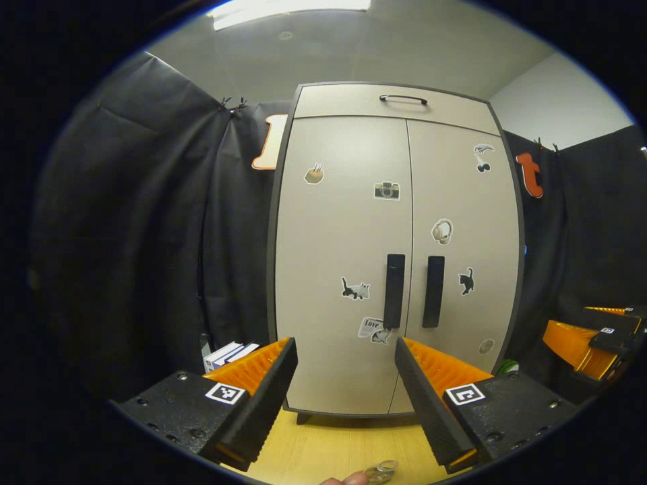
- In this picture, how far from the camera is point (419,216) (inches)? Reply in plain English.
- Estimated at 14.7in.
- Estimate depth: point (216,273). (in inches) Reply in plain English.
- Its depth is about 29.3in.
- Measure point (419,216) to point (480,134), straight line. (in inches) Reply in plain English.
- I'd say 12.7in.
